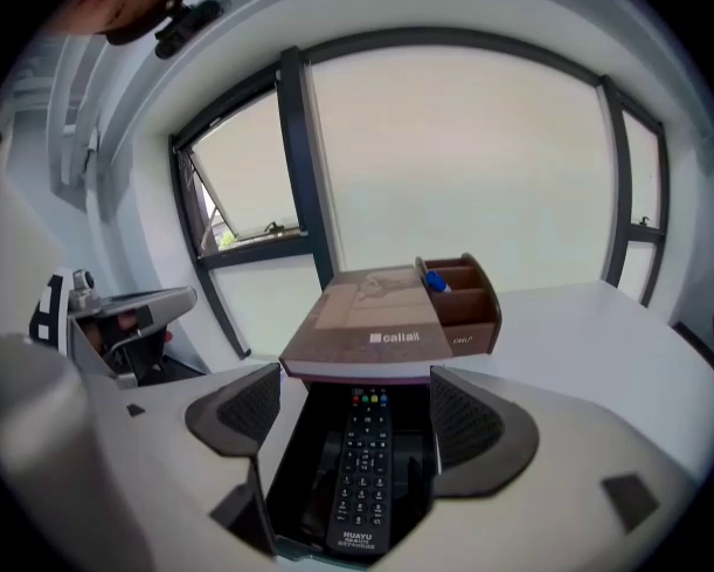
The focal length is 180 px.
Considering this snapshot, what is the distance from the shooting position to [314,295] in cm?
91.2

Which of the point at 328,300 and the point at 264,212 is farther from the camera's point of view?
the point at 264,212

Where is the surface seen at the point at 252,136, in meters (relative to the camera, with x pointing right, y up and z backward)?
(-0.534, 0.770, -0.655)

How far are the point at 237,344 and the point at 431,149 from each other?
1.712 m

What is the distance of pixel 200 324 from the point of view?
0.928 m

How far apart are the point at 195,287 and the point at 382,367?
132.9 centimetres

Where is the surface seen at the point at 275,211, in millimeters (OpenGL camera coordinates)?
(-492, 450, -952)

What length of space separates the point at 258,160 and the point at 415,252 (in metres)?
0.927

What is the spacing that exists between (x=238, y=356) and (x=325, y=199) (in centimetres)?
135.0

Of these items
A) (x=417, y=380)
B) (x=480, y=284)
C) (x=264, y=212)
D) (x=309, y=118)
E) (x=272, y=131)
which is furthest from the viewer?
(x=264, y=212)

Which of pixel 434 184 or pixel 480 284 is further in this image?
pixel 434 184

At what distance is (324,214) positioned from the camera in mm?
658

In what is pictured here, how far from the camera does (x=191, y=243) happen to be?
0.853 meters

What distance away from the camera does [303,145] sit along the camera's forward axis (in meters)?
0.539

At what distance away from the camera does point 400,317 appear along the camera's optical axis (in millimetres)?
195

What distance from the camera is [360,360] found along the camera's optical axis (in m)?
0.149

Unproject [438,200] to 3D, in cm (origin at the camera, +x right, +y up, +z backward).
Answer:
(32.7, 33.8, -62.5)

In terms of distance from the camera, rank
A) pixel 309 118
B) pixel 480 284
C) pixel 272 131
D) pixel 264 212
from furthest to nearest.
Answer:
1. pixel 264 212
2. pixel 272 131
3. pixel 309 118
4. pixel 480 284

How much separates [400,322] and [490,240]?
28.83 inches

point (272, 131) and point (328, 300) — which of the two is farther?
point (272, 131)

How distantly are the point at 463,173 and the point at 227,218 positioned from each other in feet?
4.810

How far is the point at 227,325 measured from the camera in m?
1.126

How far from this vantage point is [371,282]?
0.297 metres
